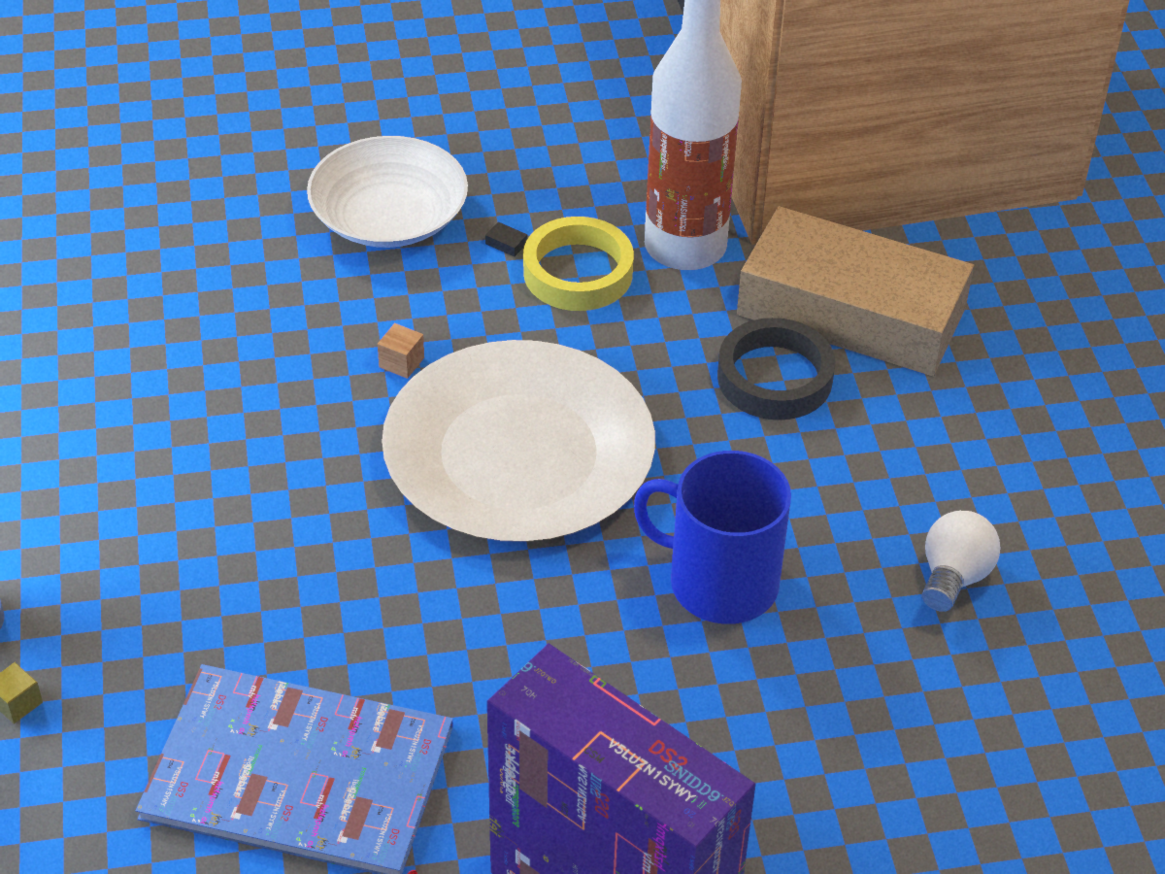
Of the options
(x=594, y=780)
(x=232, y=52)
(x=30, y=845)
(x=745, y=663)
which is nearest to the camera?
(x=594, y=780)

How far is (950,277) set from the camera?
193.0 centimetres

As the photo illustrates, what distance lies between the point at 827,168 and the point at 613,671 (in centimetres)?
54.0

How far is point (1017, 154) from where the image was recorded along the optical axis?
2025mm

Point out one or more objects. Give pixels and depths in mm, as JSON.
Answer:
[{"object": "block", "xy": [506, 239], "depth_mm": 2017}, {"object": "book", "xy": [297, 770], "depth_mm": 1622}]

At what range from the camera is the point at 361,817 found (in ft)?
5.237

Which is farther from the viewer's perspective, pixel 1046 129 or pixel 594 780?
pixel 1046 129

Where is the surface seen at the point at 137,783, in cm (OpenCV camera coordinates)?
(-32.6, 25.3, 162.7)

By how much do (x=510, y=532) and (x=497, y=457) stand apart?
0.095 metres

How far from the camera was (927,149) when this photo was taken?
78.46 inches

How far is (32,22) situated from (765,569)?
40.17 inches

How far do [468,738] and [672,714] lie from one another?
15.5cm

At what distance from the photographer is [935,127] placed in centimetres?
197.6

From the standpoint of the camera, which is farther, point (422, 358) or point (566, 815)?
point (422, 358)

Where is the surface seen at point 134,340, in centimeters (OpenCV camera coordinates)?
(-39.0, -8.4, 193.6)

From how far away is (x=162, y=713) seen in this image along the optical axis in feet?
5.477

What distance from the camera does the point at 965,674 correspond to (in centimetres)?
170.8

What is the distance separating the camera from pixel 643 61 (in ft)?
7.265
